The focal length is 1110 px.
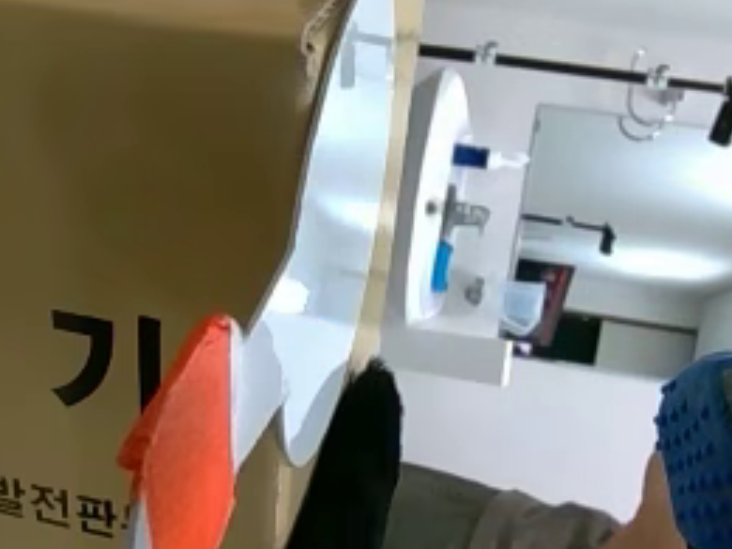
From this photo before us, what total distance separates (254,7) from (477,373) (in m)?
2.207

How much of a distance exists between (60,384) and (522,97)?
2584 mm

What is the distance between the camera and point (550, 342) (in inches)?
107.60

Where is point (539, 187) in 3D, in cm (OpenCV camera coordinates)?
(42.6, -21.4, 277.9)

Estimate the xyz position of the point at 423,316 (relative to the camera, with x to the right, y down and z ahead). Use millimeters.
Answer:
(126, 96, 2464)

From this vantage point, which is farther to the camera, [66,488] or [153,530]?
[66,488]

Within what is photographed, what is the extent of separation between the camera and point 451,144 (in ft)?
8.056

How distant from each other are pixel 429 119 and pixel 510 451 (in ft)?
2.677

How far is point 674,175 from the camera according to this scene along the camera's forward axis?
8.885ft

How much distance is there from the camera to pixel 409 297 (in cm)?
231.0

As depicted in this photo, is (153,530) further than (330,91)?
No

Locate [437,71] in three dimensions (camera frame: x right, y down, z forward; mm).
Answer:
(141, -405, 2259)

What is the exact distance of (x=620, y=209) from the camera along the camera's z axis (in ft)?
9.092

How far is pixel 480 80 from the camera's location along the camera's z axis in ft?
8.797

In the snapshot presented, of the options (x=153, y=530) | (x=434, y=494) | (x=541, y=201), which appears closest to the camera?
(x=153, y=530)

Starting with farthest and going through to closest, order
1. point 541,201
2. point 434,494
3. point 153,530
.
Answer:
point 541,201 → point 434,494 → point 153,530

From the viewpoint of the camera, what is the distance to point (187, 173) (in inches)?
5.14

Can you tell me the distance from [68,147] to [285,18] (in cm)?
3.0

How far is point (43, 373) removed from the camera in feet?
0.488

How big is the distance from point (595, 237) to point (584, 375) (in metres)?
0.397

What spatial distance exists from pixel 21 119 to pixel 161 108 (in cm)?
1.8

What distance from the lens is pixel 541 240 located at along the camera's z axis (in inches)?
110.51
